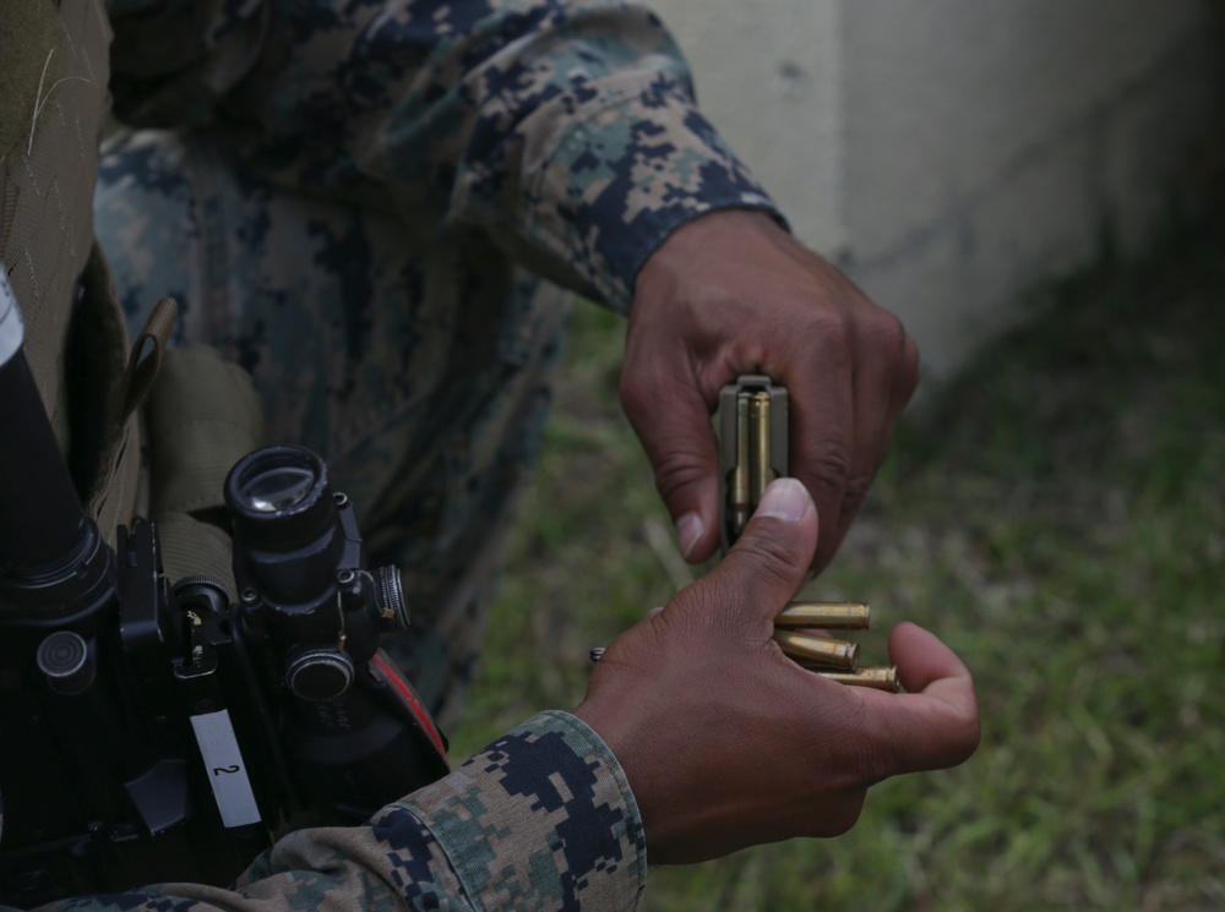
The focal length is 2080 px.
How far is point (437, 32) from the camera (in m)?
0.988
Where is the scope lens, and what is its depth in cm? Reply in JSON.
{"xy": [277, 489], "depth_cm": 71.5}
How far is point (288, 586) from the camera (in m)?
0.715
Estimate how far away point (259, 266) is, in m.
1.045
